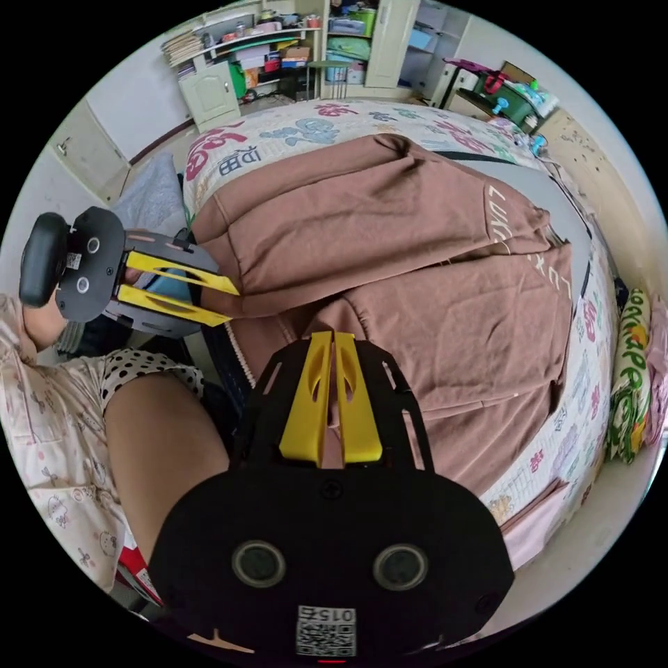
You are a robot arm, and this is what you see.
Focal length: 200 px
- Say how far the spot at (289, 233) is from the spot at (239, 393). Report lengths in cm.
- 22.0 centimeters
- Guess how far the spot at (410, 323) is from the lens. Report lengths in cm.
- 22.3 centimeters
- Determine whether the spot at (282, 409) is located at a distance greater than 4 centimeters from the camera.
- Yes
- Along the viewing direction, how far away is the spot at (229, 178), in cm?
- 26.2 centimeters
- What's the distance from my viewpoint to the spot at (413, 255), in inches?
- 9.2 inches
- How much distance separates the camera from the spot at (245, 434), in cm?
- 6.4 centimeters
